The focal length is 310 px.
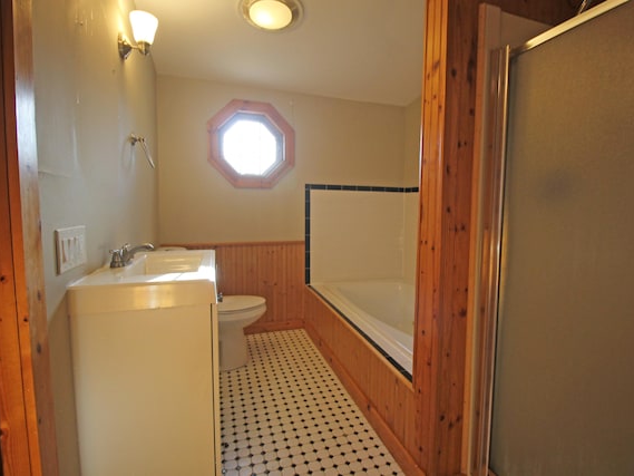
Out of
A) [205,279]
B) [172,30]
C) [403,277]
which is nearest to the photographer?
[205,279]

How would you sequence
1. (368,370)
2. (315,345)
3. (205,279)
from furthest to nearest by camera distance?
(315,345) → (368,370) → (205,279)

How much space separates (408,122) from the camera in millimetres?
3150

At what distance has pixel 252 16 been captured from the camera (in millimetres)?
1827

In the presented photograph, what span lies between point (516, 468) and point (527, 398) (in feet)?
0.89

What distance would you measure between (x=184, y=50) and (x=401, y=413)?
266 cm

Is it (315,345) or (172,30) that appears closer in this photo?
(172,30)

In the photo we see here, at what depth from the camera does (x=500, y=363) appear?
1116 millimetres

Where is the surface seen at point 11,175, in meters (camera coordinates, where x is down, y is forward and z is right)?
(-0.12, 0.65, -0.60)

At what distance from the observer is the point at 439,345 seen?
1139 mm

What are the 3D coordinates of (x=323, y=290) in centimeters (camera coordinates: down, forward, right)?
(47, 278, 7)

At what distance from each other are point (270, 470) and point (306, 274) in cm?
178

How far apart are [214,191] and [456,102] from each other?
2.22 metres

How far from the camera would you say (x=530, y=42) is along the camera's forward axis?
38.7 inches

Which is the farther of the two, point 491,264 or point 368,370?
point 368,370

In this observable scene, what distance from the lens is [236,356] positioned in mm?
2274

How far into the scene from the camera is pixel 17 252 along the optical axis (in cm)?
67

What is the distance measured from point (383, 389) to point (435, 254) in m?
0.81

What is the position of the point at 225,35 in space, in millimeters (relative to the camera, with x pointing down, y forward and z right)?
(-1325, 2076, -591)

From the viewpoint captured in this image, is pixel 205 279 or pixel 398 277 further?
pixel 398 277

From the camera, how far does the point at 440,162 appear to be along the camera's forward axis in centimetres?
110

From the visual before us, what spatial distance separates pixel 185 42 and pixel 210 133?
28.3 inches

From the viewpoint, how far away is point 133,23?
1.60 m
